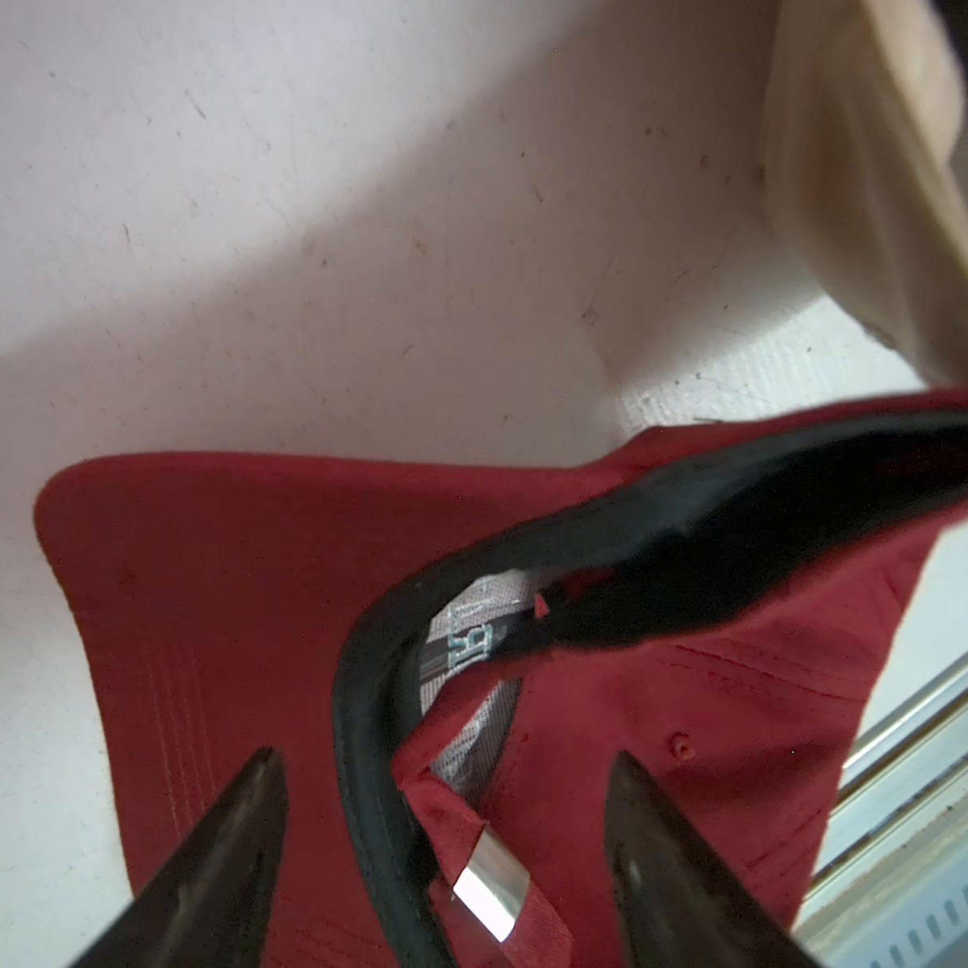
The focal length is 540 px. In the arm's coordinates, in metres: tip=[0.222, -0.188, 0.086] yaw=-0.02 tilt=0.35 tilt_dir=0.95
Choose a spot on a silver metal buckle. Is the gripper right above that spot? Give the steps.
Silver metal buckle: at (486, 880)
Where the gripper would land: (389, 602)
Error right in the image ≈ 0.023 m
Error up in the image ≈ -0.075 m
Image right, in the arm's axes = (cos(yaw), sin(yaw)) = (cos(-0.02), sin(-0.02)) = (1.000, -0.020)
Image up, in the arm's axes = (-sin(yaw), cos(yaw)) = (0.020, 1.000)
Move = error right * image right + error up * image up = 0.023 * (1.000, -0.020) + (-0.075) * (0.020, 1.000) = (0.021, -0.075) m
Target = tip + move = (0.222, -0.188) + (0.021, -0.075) = (0.243, -0.263) m
Length of the move = sqrt(0.021^2 + (-0.075)^2) = 0.078 m
Lined up (within 0.02 m)? 0.078 >= 0.02, so no
